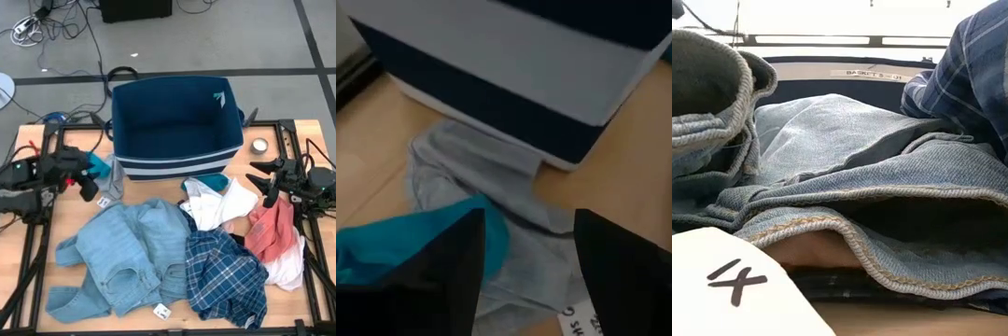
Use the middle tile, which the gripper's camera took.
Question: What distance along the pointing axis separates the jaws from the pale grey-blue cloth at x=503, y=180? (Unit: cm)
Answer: 13.8 cm

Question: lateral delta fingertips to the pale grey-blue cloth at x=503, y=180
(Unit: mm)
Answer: left 10 mm

